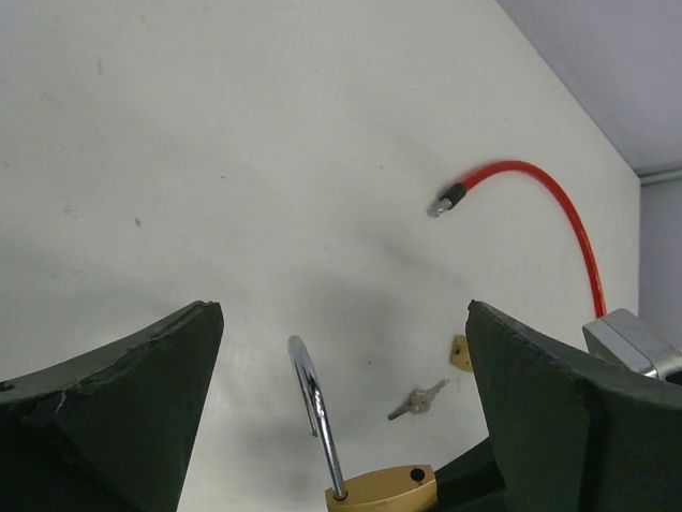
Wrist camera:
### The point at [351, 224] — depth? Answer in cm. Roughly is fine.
34 cm

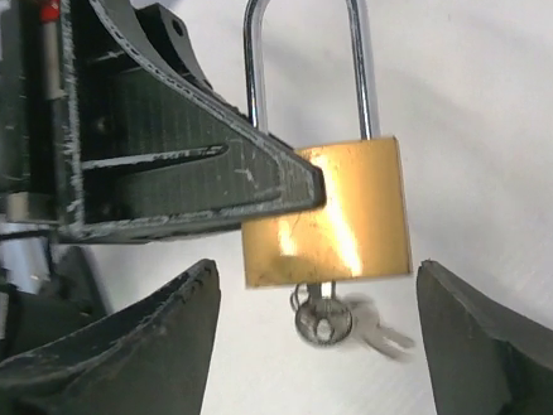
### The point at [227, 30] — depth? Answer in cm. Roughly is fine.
44 cm

